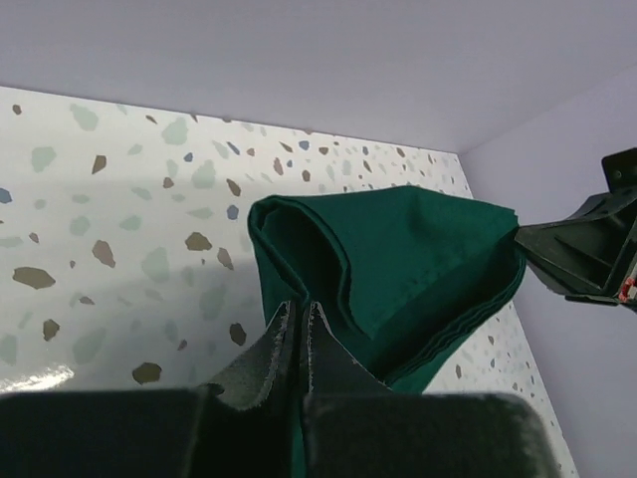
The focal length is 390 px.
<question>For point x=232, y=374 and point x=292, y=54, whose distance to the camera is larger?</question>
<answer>Point x=292, y=54</answer>
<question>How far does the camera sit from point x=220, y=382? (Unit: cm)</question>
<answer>~7.5 cm</answer>
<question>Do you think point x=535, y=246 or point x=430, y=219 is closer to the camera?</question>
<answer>Point x=430, y=219</answer>
